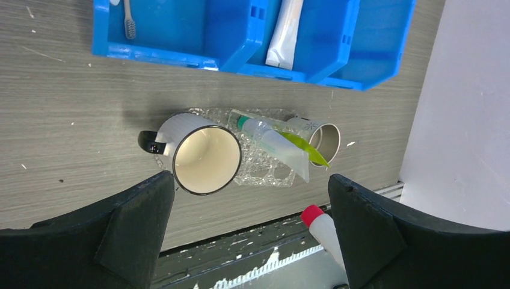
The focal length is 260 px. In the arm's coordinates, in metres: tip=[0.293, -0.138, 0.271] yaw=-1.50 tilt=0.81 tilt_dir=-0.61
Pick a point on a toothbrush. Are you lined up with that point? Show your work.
Toothbrush: pixel (130, 28)
Spot straight below the gripper: (148, 116)
Error right in the image ~ -0.014 m
Error up in the image ~ 0.108 m
Image right, in the arm's axes = (cos(yaw), sin(yaw)) = (cos(-1.50), sin(-1.50)) = (0.071, -0.997)
Image up, in the arm's axes = (-sin(yaw), cos(yaw)) = (0.997, 0.071)
Move = error right * image right + error up * image up = -0.014 * (0.071, -0.997) + 0.108 * (0.997, 0.071) = (0.107, 0.022) m
New position = tip + move = (0.293, -0.138) + (0.107, 0.022) = (0.400, -0.116) m
Distance to move = sqrt(0.107**2 + 0.022**2) = 0.109 m
Lined up (within 0.02 m)? 0.109 >= 0.02, so no
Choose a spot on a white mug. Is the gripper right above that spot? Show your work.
White mug: pixel (199, 147)
Spot straight below the gripper: (148, 116)
Error right in the image ~ 0.069 m
Error up in the image ~ -0.054 m
Image right, in the arm's axes = (cos(yaw), sin(yaw)) = (cos(-1.50), sin(-1.50)) = (0.071, -0.997)
Image up, in the arm's axes = (-sin(yaw), cos(yaw)) = (0.997, 0.071)
Move = error right * image right + error up * image up = 0.069 * (0.071, -0.997) + (-0.054) * (0.997, 0.071) = (-0.049, -0.073) m
New position = tip + move = (0.293, -0.138) + (-0.049, -0.073) = (0.244, -0.211) m
Distance to move = sqrt((-0.049)**2 + (-0.073)**2) = 0.088 m
Lined up (within 0.02 m)? 0.088 >= 0.02, so no
